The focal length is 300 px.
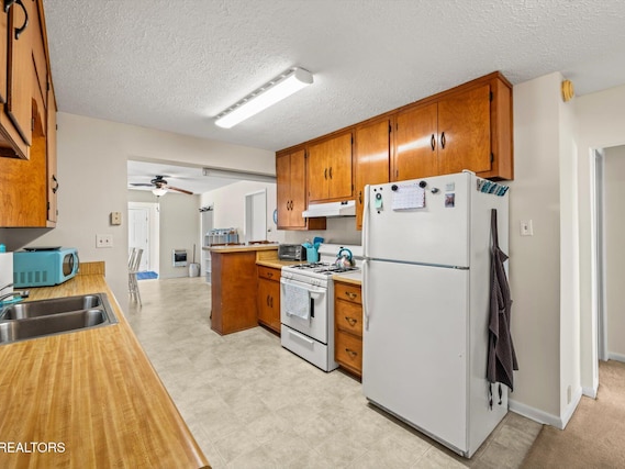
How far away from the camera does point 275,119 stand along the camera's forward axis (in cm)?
292

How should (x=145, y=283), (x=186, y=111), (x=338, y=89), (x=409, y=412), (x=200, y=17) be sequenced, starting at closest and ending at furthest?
(x=200, y=17) → (x=409, y=412) → (x=338, y=89) → (x=186, y=111) → (x=145, y=283)

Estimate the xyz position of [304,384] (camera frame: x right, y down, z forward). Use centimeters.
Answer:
(-6, 126, 252)

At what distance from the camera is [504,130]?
6.88ft

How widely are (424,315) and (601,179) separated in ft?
8.54

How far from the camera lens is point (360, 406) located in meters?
2.20

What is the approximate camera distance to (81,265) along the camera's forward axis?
285 centimetres

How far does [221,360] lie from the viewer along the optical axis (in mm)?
2967

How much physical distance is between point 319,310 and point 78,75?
2.56 meters

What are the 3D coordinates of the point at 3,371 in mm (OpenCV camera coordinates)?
(-967, 430, 960)

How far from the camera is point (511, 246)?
7.12 feet

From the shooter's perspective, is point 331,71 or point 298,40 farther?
point 331,71

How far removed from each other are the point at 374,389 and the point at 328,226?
6.99 feet

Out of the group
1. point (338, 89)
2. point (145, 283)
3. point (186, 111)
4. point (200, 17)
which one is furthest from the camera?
point (145, 283)

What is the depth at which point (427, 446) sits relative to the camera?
180cm

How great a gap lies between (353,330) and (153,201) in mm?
7366

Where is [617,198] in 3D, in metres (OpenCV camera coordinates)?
(2.99, -0.35, 2.89)

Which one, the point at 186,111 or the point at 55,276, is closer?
the point at 55,276

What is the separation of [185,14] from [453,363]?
2.34 metres

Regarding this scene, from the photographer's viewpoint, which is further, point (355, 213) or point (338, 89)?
point (355, 213)

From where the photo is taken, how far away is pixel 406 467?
64.6 inches

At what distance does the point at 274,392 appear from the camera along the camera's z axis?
7.87 feet

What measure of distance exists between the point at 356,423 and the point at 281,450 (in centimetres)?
53
